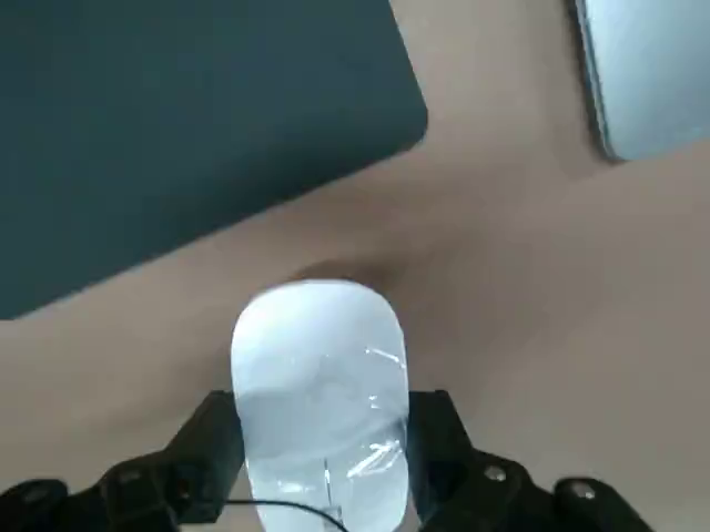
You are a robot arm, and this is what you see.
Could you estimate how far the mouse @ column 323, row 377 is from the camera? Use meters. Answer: 0.129 meters
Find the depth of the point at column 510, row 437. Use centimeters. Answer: 20.4 centimeters
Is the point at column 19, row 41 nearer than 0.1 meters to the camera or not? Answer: Nope
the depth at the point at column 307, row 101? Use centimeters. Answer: 15.4 centimeters
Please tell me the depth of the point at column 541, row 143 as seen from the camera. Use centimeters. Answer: 15.8 centimeters
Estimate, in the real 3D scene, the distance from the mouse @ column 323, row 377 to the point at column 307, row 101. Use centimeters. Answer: 9.7 centimeters
